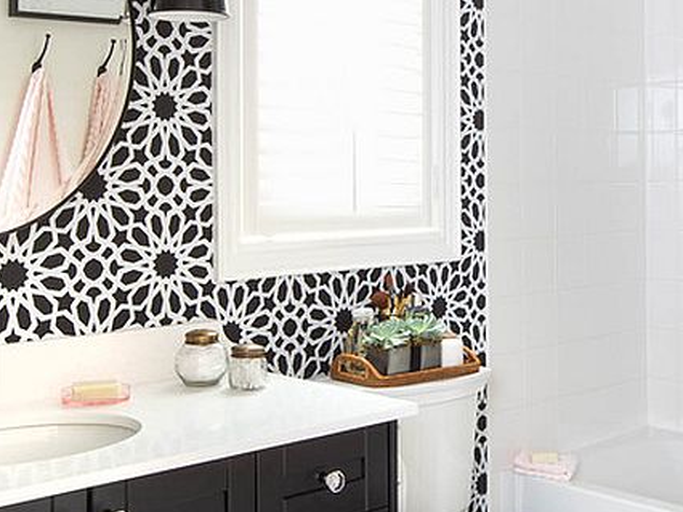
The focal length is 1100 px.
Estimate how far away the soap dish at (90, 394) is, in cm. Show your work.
Edge pixels: (60, 395), (130, 394)
Physical size ≈ 13.5 cm
Size in pixels = sqrt((130 - 60)^2 + (395 - 394)^2) = 70 px
Depth = focal length * physical size / size in pixels = 1100 * 13.5 / 70 = 212.1 cm
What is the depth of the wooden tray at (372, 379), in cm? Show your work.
Edge pixels: (329, 372), (483, 365)
Physical size ≈ 37.0 cm
Size in pixels = sqrt((483 - 329)^2 + (372 - 365)^2) = 154 px
Depth = focal length * physical size / size in pixels = 1100 * 37.0 / 154 = 264.3 cm
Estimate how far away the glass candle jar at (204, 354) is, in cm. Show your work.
Edge pixels: (201, 327), (201, 389)
Physical size ≈ 12.9 cm
Size in pixels = 389 - 327 = 62 px
Depth = focal length * physical size / size in pixels = 1100 * 12.9 / 62 = 228.9 cm
